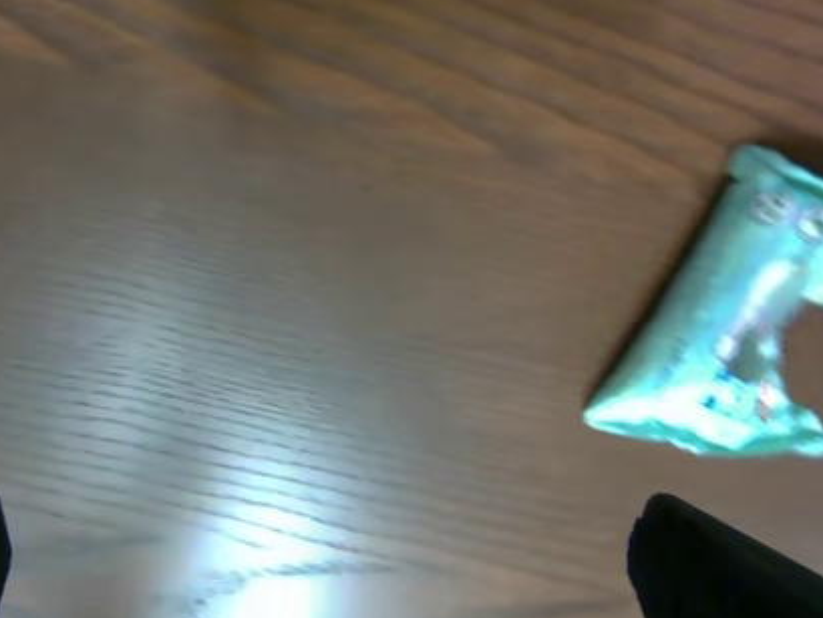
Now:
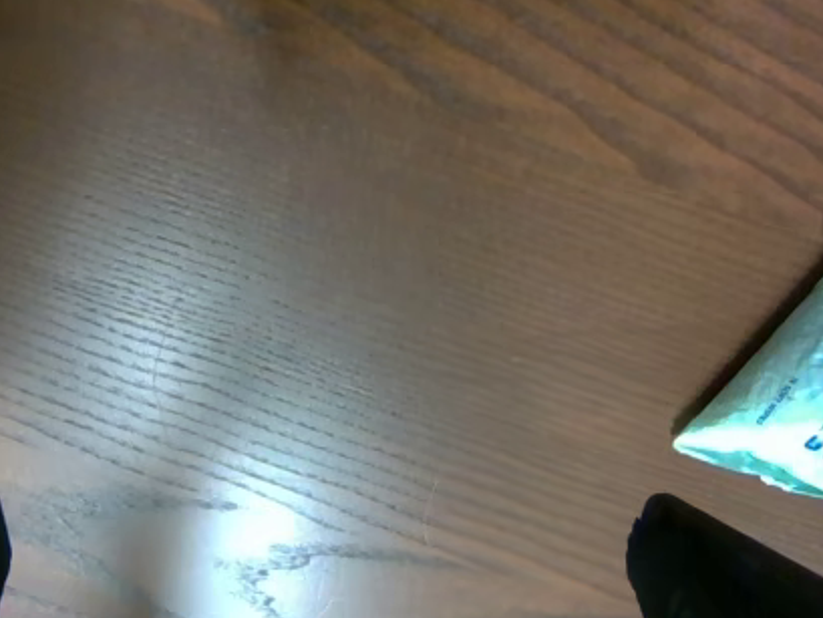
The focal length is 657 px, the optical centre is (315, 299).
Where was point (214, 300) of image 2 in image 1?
[105, 336]
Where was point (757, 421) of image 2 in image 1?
[655, 387]
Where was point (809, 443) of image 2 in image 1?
[708, 403]
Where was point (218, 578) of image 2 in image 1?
[156, 614]
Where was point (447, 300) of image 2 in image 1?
[336, 306]
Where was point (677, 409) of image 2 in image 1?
[581, 385]
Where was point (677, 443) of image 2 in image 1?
[588, 419]
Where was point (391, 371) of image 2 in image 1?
[293, 383]
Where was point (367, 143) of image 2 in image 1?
[231, 163]
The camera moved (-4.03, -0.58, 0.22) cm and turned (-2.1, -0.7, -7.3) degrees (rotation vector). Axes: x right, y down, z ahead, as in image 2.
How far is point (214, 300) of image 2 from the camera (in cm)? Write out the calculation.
Match in image 1: (105, 336)
Lens distortion: small
With the camera's turn undone = (105, 336) rotated by (2.1, 0.7, 7.3) degrees = (112, 286)
Disparity in x = 112 − 214 = -102 px
Pixels from centre = 112 − 315 = -203 px
Depth = (focal length × move right − pixels from centre × move ahead) / disparity = (657 × (-4.03) − (-203) × 0.22) / (-102) = (-2647.71 − (-44.66)) / (-102) = -2603.05 / (-102) = 25.5 cm
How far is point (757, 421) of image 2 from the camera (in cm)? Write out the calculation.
Match in image 1: (655, 387)
Lens distortion: small
With the camera's turn undone = (655, 387) rotated by (2.1, 0.7, 7.3) degrees = (651, 406)
Disparity in x = 651 − 757 = -106 px
Pixels from centre = 651 − 315 = 336 px
Depth = (focal length × move right − pixels from centre × move ahead) / disparity = (657 × (-4.03) − 336 × 0.22) / (-106) = (-2647.71 − 73.92) / (-106) = -2721.63 / (-106) = 25.7 cm
